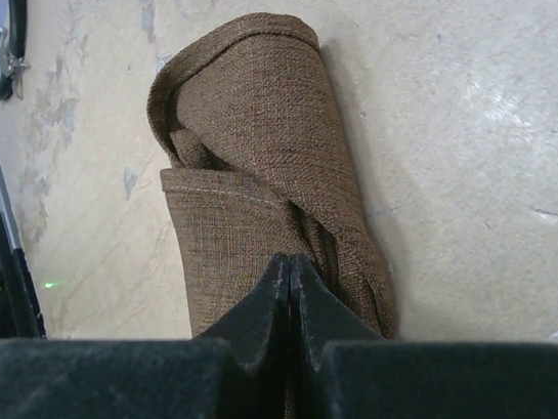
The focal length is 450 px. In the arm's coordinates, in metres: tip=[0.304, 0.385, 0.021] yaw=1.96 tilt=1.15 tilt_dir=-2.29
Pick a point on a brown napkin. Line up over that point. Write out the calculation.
Brown napkin: pixel (260, 191)
Where the gripper would land: (313, 260)
Gap right in the image ≈ -0.001 m
Gap up in the image ≈ 0.023 m
Image right, in the arm's axes = (cos(yaw), sin(yaw)) = (cos(1.96), sin(1.96)) = (-0.379, 0.925)
Image up, in the arm's axes = (-sin(yaw), cos(yaw)) = (-0.925, -0.379)
Move = gap right × image right + gap up × image up = -0.001 × (-0.379, 0.925) + 0.023 × (-0.925, -0.379) = (-0.021, -0.010) m
Target = tip + move = (0.304, 0.385) + (-0.021, -0.010) = (0.283, 0.375) m
Length of the move = √((-0.021)² + (-0.010)²) = 0.023 m
Lined up before the move (within 0.02 m)? 0.023 ≥ 0.02, so no
